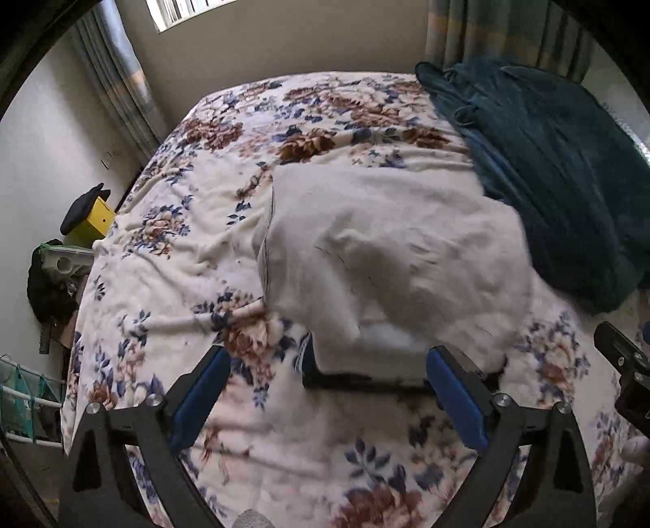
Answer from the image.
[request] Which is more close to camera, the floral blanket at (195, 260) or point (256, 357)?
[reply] Closer: point (256, 357)
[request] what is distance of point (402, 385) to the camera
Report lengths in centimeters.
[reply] Roughly 29.1 centimeters from the viewpoint.
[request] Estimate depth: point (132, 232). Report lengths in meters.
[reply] Looks like 0.484 meters.
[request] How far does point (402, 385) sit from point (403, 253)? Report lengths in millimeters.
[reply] approx 189 millimeters
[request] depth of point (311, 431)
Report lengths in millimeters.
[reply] Point (311, 431) sits about 281 millimeters away.
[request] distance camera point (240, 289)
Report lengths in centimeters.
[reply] Looks like 37.9 centimeters.
